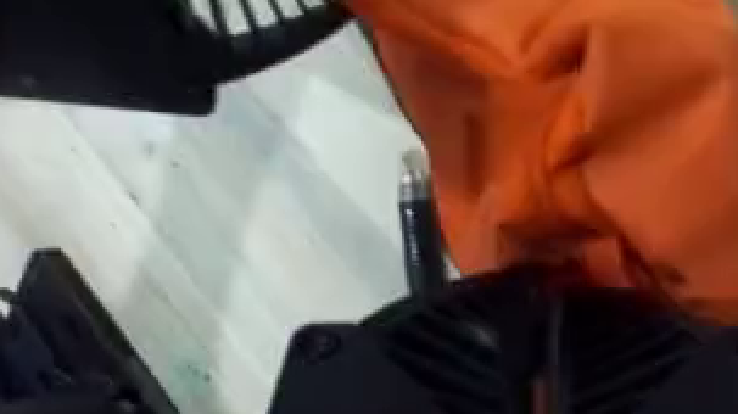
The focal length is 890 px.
### does the surface at (256, 247) exceed 17 cm in distance from the camera
yes

### Tell me the distance from the viewpoint to the surface at (381, 154).
32.9 cm

### Let me know whether the surface at (707, 113) is farther from the camera than 12 cm.
yes

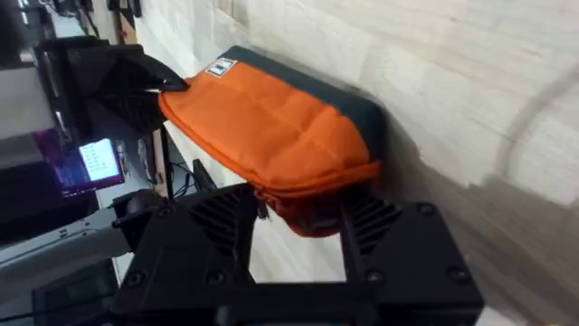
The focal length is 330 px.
### does the surface at (182, 118) exceed 50 cm in distance from the camera
no

### Tell me the distance from the viewpoint to the surface at (409, 47).
18.1 cm

### Let me know whether the surface at (97, 110) is farther from the camera than 40 cm.
no

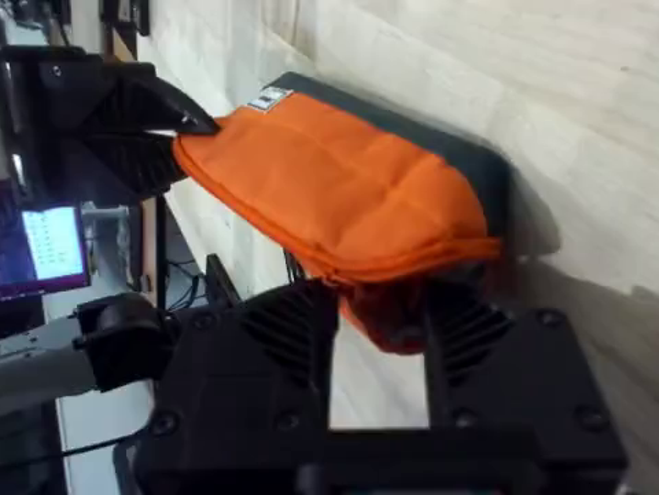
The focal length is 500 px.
### does the surface at (62, 248) exceed 500 cm in distance from the camera
no

### Tell me the distance from the viewpoint to the surface at (606, 360).
18.0 cm

### Let me know whether the surface at (357, 116) is farther from the camera than 50 cm.
no

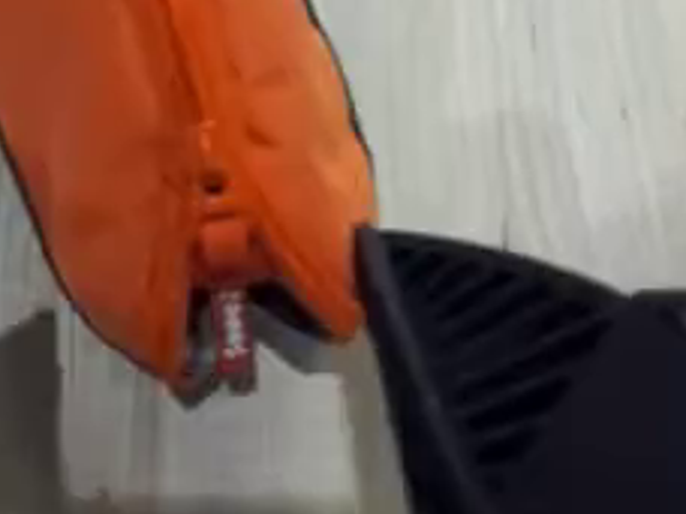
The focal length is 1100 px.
### does the surface at (176, 91) exceed 10 cm in distance from the camera
yes

### Tell me the distance from the viewpoint to the surface at (278, 100).
21.8 cm

### Let me know whether the surface at (371, 386) is farther from the camera than 10 cm.
yes

